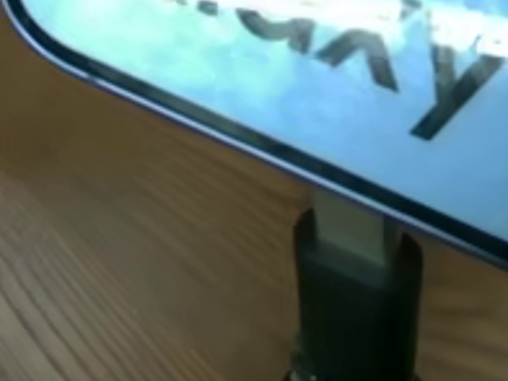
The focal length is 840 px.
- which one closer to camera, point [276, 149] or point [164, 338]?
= point [276, 149]
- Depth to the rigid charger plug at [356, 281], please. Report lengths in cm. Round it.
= 8
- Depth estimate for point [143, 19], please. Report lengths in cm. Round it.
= 6
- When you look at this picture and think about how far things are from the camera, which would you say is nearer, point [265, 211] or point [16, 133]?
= point [265, 211]
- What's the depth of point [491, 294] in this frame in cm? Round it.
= 43
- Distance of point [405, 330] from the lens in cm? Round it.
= 8
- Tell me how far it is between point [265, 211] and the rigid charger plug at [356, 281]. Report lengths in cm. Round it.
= 45
